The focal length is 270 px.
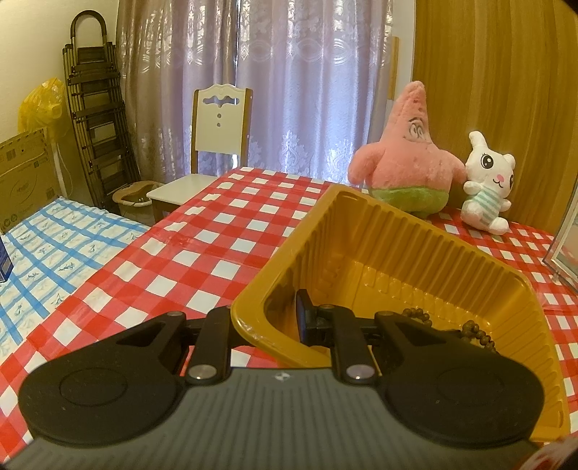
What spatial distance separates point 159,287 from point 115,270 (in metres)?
0.07

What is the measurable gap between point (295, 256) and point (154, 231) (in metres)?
0.28

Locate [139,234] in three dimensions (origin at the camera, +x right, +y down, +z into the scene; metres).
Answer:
(-0.476, 0.020, 0.812)

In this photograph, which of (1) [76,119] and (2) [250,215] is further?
(1) [76,119]

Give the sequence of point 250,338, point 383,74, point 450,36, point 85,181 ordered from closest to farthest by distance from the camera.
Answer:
point 250,338
point 450,36
point 383,74
point 85,181

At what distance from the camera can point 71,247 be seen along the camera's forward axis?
726 millimetres

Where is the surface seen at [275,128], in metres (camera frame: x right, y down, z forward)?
(-0.037, -0.533, 1.369)

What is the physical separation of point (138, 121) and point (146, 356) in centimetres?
202.6

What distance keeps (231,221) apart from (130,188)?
163.6 centimetres

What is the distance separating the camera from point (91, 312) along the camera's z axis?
21.8 centimetres

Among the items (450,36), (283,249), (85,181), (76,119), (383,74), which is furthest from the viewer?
(85,181)

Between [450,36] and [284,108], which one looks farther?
[284,108]

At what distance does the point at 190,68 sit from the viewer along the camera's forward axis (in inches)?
52.20

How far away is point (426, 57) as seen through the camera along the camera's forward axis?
15.04 inches

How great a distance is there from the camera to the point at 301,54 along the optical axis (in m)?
1.15

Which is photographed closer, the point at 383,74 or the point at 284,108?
the point at 383,74

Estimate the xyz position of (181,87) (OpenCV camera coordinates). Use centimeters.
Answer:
(-61.4, -85.9, 140.4)

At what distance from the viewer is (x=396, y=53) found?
648 millimetres

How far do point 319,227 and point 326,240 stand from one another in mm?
36

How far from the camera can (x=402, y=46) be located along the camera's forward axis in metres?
0.59

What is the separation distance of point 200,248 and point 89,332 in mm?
175

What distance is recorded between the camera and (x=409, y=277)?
261 mm

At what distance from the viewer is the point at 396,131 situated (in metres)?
0.41
